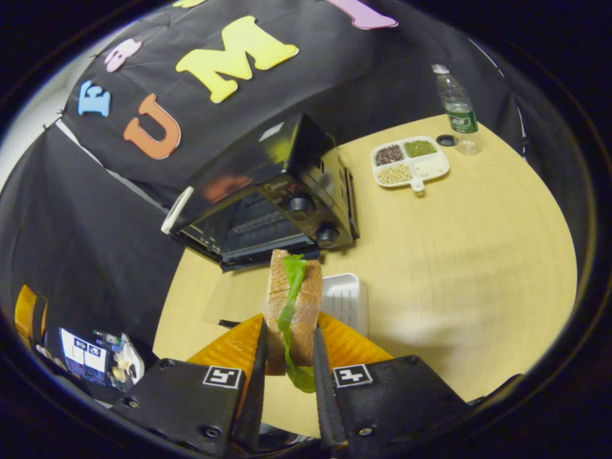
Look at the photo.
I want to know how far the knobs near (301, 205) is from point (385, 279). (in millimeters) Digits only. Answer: 166
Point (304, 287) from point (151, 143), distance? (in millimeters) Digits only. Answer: 907
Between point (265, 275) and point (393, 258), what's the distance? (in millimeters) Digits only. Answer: 250
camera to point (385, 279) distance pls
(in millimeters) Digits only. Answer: 267
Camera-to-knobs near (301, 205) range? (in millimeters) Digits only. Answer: 239
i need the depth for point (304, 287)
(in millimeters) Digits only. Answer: 125
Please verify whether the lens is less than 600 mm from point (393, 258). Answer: Yes
